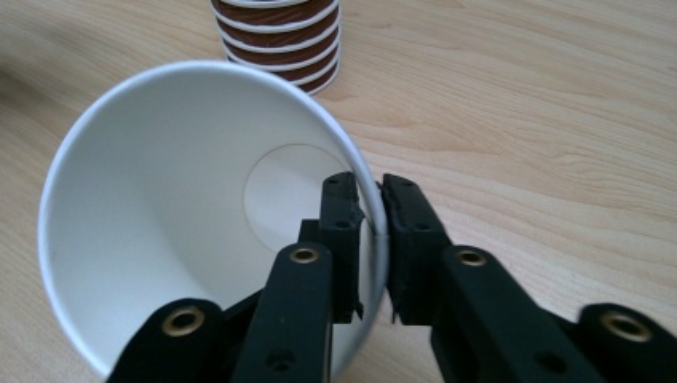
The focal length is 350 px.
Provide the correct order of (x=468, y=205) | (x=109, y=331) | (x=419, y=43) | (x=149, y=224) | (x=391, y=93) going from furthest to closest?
(x=419, y=43)
(x=391, y=93)
(x=468, y=205)
(x=149, y=224)
(x=109, y=331)

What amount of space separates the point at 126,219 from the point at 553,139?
0.26 meters

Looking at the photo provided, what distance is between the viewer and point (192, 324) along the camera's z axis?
0.190 feet

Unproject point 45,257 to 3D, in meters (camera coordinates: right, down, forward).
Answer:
(-0.088, 0.020, 0.103)

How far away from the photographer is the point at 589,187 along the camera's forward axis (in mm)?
216

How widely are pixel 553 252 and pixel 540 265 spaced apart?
0.039ft

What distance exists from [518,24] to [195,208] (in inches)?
12.27

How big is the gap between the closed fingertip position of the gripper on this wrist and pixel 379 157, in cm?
12.2

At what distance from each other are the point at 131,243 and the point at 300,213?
8.0 centimetres

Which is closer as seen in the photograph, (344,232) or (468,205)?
(344,232)

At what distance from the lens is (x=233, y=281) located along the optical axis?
171 mm

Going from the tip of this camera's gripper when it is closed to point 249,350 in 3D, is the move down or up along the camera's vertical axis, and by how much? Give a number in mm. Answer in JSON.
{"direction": "down", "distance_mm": 17}

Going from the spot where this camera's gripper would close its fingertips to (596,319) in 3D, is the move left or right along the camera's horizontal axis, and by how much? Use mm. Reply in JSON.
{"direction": "right", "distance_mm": 34}

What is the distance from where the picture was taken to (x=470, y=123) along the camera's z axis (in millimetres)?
244

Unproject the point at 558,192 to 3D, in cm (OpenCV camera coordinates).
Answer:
(13.7, 0.1, 21.5)

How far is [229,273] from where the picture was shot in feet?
0.56

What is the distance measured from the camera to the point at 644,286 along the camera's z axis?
0.18 metres

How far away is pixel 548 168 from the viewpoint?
224 mm

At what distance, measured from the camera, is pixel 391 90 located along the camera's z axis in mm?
263

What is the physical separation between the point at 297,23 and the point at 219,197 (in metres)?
0.12

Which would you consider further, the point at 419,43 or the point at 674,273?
the point at 419,43

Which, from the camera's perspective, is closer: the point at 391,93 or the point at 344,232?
the point at 344,232

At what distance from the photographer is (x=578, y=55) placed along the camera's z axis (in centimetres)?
28.6

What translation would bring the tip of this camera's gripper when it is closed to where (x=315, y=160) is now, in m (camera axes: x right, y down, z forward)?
(-0.020, -0.022, 0.065)

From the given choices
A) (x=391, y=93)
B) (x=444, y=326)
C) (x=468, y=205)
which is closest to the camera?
(x=444, y=326)

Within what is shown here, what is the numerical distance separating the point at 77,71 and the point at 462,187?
306 millimetres

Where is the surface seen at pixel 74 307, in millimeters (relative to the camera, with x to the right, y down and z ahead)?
(-82, 36, 107)
